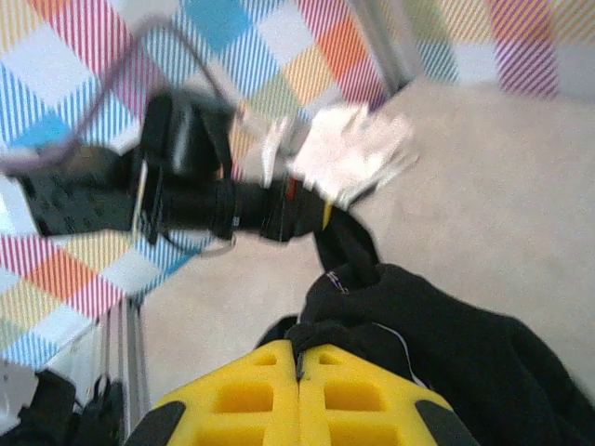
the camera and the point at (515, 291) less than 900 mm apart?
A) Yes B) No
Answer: A
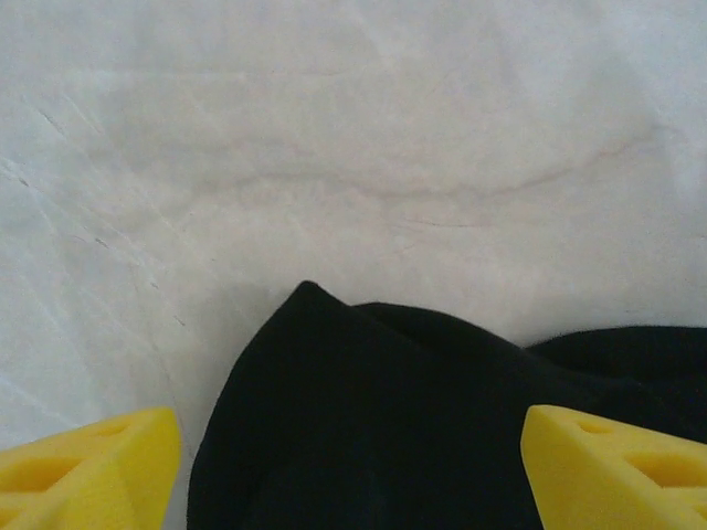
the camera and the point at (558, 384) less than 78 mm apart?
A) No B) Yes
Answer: A
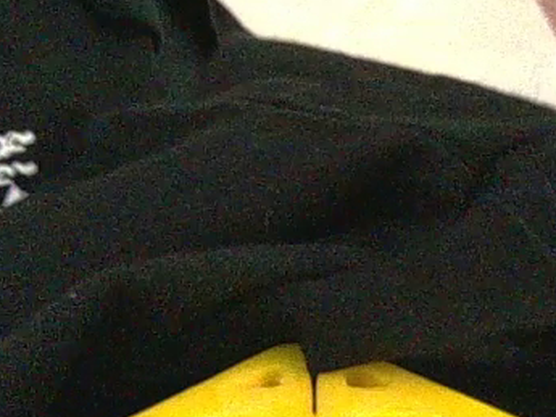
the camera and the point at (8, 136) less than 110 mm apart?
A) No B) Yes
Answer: A
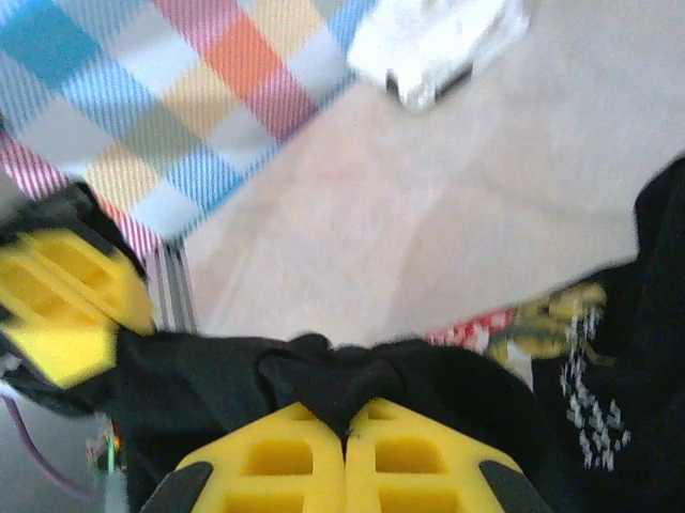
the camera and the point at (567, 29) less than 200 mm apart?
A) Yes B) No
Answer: B
